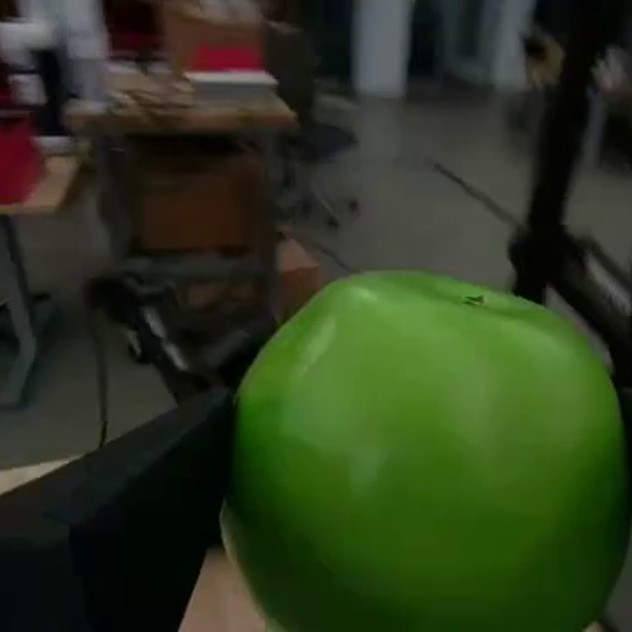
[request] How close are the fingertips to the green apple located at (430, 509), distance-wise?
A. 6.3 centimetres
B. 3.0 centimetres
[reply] B
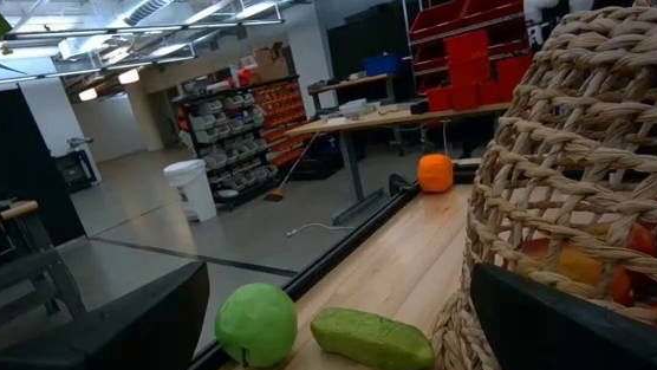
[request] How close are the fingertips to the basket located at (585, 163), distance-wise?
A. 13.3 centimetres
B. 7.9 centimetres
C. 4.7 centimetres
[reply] A
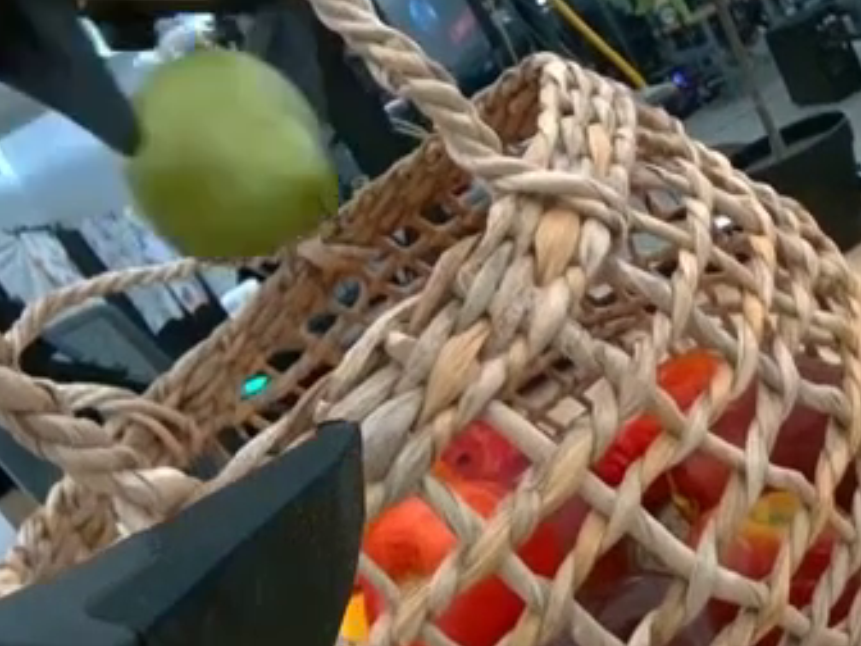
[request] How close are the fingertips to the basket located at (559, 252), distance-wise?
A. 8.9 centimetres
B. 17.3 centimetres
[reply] A
